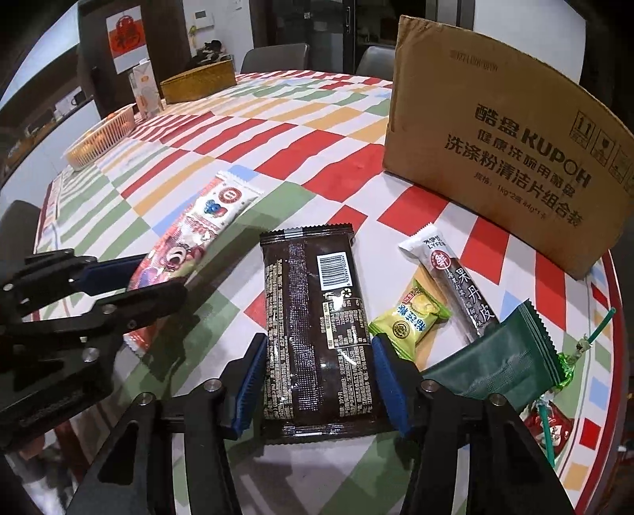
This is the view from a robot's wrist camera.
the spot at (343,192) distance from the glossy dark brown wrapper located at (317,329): 126 millimeters
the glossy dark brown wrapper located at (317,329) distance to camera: 117 millimeters
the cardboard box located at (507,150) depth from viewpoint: 122 millimeters
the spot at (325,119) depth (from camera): 301 millimeters
